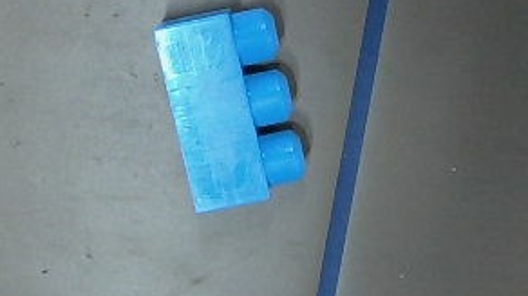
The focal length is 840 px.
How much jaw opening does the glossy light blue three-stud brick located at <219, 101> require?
5.7cm
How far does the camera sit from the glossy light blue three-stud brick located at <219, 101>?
40.8cm
